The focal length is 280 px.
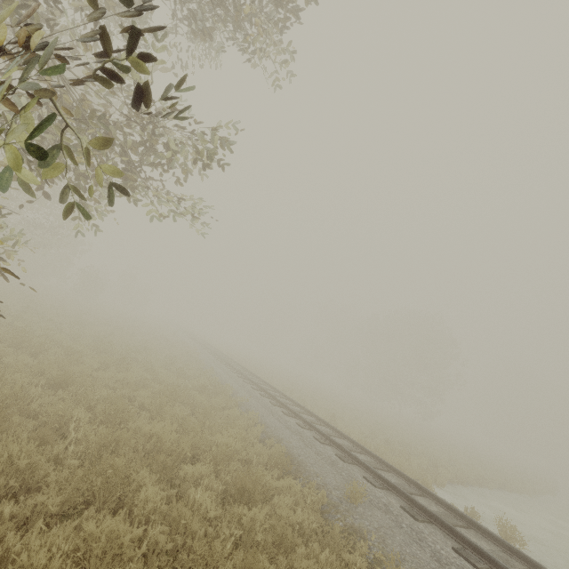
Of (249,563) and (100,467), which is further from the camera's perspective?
(100,467)

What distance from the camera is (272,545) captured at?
4.41 meters

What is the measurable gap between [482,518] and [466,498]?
7.67 feet

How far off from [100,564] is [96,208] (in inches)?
264

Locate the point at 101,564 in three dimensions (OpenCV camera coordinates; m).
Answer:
(-2.13, 3.26, 3.32)

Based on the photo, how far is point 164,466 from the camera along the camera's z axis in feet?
17.1

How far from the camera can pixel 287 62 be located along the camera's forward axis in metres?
6.23

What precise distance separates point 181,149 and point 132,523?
5961mm

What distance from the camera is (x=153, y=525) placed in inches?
141

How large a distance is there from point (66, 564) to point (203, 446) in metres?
3.64

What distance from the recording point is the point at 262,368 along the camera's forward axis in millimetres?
31172

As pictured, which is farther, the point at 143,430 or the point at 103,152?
the point at 143,430

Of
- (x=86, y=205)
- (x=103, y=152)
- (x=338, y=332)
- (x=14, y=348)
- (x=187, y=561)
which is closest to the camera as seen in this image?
(x=187, y=561)

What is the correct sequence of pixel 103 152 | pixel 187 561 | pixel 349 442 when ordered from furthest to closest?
pixel 349 442, pixel 103 152, pixel 187 561

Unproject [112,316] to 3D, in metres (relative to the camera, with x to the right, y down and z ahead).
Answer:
(-15.48, 2.84, 25.59)

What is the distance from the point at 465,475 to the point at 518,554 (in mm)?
11184

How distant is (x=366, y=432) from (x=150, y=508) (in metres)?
15.6

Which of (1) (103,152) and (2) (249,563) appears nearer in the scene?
(2) (249,563)

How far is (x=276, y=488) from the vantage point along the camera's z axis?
6.34 metres

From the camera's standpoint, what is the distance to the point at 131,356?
43.1 ft

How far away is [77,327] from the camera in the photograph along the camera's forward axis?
14.9 metres
